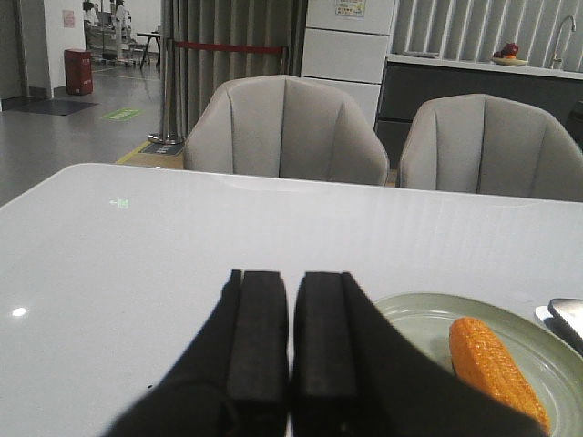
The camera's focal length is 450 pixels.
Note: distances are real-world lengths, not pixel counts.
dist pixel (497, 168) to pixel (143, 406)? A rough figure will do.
Somewhere around 1256 millimetres.
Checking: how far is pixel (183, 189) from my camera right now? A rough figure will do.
Close to 769 millimetres.
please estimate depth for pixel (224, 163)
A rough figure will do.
It's roughly 1090 millimetres from the lens.
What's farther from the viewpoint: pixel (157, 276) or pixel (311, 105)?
That's pixel (311, 105).
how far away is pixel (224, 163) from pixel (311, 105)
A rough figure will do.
About 272 millimetres apart.
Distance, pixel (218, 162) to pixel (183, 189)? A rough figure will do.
Roughly 313 millimetres in a straight line.
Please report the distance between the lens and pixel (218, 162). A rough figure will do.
Looks like 1074 millimetres.
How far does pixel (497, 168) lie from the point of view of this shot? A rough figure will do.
Roughly 1183 millimetres.
